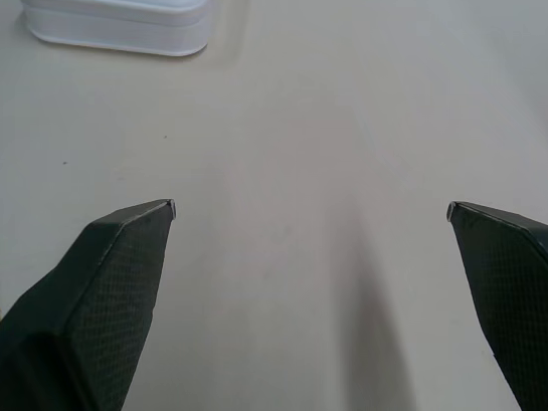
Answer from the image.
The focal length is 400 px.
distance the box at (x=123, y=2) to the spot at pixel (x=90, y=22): 1.8 centimeters
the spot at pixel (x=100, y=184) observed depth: 13.9 centimeters
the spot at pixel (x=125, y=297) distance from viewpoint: 7.1 centimeters
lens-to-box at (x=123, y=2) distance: 15.8 centimeters
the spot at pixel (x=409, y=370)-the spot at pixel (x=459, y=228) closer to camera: The spot at pixel (x=459, y=228)
